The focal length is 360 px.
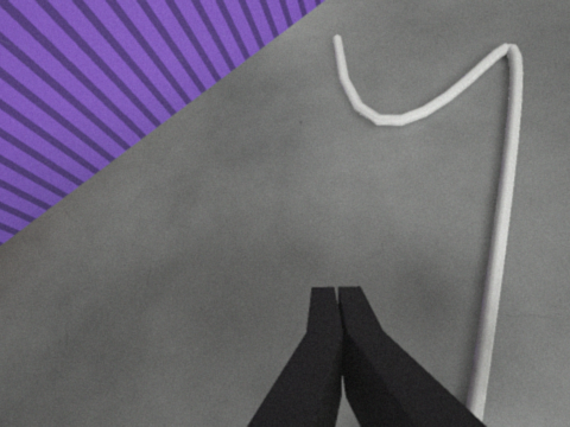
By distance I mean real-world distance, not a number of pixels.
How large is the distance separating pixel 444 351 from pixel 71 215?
0.217 m

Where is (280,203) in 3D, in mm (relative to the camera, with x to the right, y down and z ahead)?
(-2, -5, 181)

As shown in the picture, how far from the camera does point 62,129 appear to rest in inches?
21.45

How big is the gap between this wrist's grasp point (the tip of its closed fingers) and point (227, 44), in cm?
58.7

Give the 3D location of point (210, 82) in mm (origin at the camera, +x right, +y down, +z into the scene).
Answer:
(-127, -227, 626)

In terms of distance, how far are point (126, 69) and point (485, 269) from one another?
1.830 feet

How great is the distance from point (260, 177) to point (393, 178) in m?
0.069

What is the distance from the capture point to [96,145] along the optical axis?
589mm

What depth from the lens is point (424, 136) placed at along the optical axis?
0.565 ft

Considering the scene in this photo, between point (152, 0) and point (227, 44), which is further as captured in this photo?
point (227, 44)

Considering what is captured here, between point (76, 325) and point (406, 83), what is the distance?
21.4 centimetres

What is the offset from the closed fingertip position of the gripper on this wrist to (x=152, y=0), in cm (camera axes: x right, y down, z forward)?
(-19.6, -32.3, 38.4)

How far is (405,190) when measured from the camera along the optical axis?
0.535 ft

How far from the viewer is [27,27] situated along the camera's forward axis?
445 millimetres

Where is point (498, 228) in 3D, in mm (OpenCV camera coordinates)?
(85, 6, 138)

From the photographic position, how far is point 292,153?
193 millimetres

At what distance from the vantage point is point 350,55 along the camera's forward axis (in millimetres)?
213

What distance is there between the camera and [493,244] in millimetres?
136

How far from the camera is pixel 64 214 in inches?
8.95

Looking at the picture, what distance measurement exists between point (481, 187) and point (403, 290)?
0.057 m

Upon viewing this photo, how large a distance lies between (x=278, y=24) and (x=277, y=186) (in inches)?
21.21
